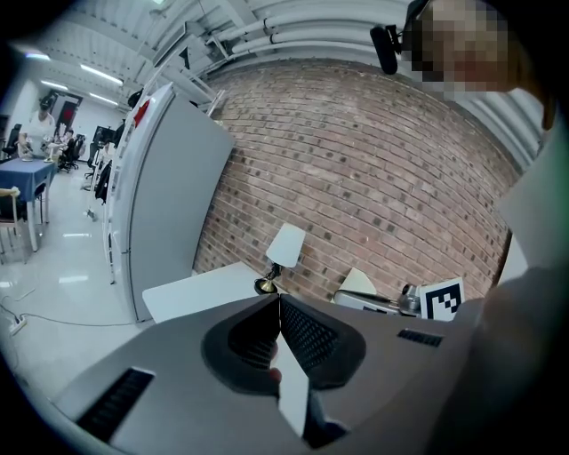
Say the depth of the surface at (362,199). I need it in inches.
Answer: 24.9
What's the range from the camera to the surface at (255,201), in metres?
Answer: 0.844
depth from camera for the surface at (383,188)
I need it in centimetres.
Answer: 59.1
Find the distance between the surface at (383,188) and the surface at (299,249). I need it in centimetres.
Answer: 54.6
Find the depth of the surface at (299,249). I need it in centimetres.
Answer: 64.3
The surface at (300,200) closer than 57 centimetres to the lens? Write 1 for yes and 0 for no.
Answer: 0
